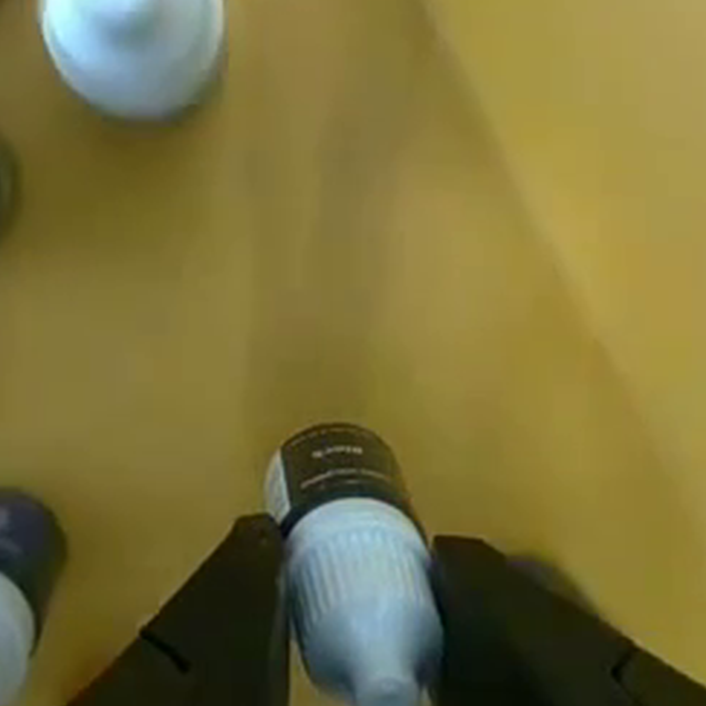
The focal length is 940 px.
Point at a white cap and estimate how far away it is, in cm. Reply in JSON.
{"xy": [131, 4], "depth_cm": 7.9}
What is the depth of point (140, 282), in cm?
13.0
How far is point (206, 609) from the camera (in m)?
0.080
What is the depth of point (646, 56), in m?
0.128
